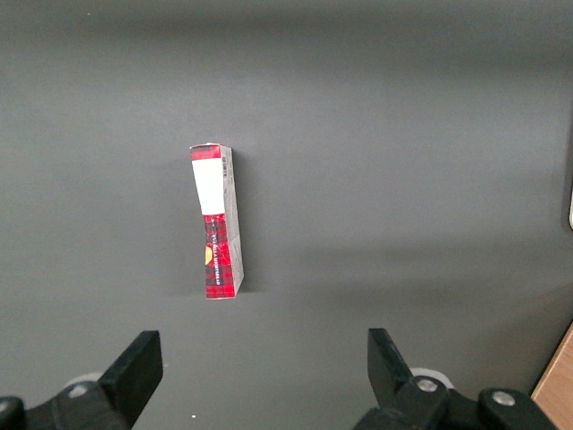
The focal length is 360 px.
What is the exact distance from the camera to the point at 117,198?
1.726 ft

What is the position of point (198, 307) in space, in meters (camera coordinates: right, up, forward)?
(-0.138, -0.146, 0.557)

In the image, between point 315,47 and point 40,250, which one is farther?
point 40,250

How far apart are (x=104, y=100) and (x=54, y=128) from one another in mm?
85

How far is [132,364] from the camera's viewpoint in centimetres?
11.5

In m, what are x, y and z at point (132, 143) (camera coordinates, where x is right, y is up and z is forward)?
(-0.223, 0.103, 0.512)

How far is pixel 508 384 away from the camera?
0.605 meters

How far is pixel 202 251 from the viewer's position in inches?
22.04

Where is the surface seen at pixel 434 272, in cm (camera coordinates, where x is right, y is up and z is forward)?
(22.9, -8.9, 54.5)

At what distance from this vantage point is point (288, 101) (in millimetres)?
502

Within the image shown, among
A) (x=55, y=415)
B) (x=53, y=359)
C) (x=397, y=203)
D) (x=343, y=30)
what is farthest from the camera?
(x=53, y=359)

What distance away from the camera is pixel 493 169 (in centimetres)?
51.7

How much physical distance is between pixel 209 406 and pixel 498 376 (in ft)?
1.610

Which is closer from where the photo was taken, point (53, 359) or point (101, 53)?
point (101, 53)

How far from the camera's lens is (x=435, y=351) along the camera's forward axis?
1.877ft

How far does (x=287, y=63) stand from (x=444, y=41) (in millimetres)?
218

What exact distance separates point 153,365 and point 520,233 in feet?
1.875

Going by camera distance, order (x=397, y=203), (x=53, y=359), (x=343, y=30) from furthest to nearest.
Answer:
1. (x=53, y=359)
2. (x=397, y=203)
3. (x=343, y=30)

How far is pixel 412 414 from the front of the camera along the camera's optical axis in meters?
0.084

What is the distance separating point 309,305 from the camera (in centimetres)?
55.7

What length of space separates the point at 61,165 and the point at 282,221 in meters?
0.334

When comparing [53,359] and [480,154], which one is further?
[53,359]

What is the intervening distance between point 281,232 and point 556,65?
452 mm
